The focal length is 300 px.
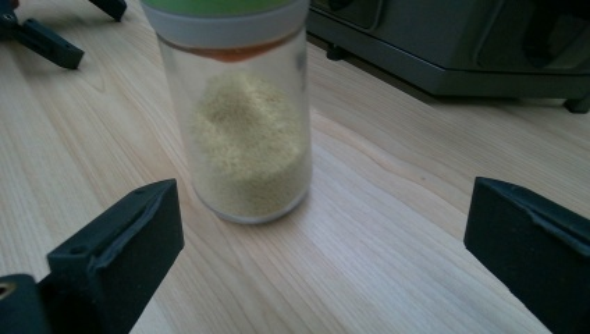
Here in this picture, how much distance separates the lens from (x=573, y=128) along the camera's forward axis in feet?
0.443

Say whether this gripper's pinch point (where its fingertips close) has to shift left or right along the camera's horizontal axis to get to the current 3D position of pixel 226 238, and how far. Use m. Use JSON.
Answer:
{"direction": "left", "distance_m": 0.030}

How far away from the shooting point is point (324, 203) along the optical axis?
10.5 centimetres

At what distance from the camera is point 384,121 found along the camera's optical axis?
0.133 metres

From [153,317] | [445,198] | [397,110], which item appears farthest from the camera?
[397,110]

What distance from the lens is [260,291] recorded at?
3.37 inches

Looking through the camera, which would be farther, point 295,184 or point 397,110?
point 397,110

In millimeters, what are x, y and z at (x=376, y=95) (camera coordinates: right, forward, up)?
(39, 145, 34)

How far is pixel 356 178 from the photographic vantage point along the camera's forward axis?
0.368 feet

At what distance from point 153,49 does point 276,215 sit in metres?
0.133

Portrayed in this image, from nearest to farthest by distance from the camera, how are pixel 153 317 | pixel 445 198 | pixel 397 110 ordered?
pixel 153 317 → pixel 445 198 → pixel 397 110

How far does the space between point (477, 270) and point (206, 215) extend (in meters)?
0.087

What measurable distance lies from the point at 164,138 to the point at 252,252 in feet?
0.202

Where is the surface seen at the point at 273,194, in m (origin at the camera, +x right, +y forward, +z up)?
(-0.006, 0.093, -0.008)

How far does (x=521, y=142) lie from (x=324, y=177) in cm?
8.8

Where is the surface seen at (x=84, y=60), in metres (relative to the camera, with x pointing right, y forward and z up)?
(-0.112, 0.160, 0.056)

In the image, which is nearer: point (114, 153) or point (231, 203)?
point (231, 203)

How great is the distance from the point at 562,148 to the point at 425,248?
0.085 meters

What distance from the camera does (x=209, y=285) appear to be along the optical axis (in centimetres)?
8.6

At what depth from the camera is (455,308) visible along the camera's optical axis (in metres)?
0.085

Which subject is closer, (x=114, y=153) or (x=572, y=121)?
(x=114, y=153)

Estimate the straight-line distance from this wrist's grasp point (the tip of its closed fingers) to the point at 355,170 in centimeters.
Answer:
1.5

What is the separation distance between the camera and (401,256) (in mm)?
94

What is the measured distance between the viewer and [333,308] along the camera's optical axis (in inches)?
3.29

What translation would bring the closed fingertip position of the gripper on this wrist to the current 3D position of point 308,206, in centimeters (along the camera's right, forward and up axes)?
(-0.4, -0.9, -0.7)

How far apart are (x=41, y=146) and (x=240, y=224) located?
0.087 metres

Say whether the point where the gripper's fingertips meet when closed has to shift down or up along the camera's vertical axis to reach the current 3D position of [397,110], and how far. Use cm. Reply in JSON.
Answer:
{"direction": "up", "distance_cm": 3.2}
